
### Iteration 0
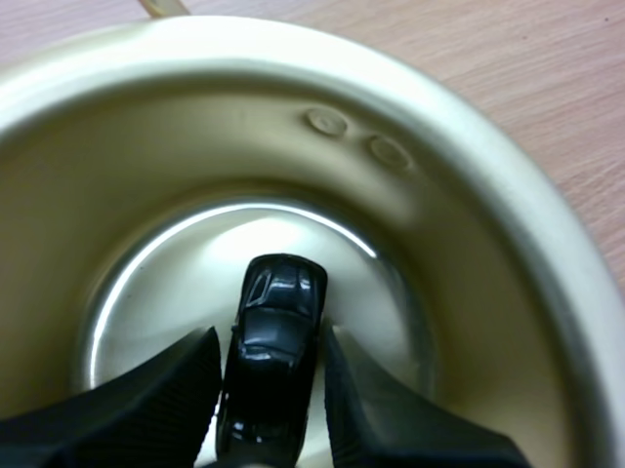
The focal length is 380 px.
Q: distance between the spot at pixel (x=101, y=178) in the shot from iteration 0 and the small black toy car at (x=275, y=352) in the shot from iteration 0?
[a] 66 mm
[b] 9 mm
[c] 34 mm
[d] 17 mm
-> [a]

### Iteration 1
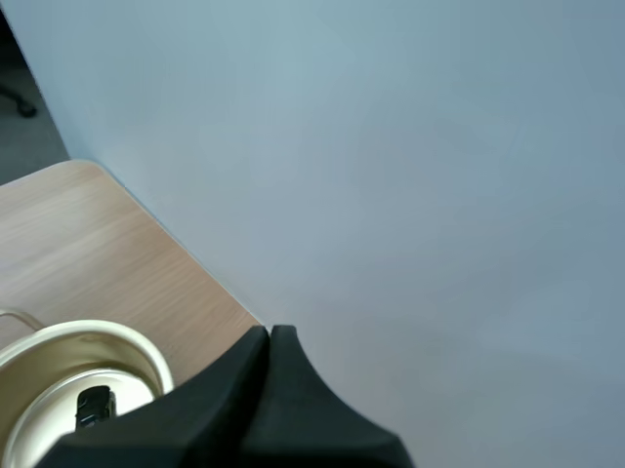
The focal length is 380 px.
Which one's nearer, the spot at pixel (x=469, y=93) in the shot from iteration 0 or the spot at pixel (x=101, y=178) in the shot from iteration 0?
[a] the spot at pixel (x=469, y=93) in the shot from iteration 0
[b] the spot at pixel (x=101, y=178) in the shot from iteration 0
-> [b]
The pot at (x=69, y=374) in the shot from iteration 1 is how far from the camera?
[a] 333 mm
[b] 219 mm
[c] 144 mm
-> [a]
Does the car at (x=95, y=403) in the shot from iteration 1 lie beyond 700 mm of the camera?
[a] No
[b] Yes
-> [a]
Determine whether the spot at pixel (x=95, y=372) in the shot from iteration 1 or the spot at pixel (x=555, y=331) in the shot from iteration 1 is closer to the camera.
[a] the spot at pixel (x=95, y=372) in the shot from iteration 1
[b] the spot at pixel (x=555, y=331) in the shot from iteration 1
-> [b]
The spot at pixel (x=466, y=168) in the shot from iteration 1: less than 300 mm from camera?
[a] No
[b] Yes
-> [b]
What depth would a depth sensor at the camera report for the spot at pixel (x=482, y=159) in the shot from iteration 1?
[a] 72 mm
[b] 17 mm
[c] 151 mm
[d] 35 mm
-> [c]
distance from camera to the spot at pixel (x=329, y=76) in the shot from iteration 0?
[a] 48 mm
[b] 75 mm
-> [b]
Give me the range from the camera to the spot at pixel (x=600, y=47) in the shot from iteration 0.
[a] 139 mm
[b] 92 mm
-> [a]
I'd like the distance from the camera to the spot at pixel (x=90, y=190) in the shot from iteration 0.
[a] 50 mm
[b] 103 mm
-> [b]
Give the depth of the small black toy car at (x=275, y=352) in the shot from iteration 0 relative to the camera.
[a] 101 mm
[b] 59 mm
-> [a]
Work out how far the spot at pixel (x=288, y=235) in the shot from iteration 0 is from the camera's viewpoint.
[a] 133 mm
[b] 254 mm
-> [a]
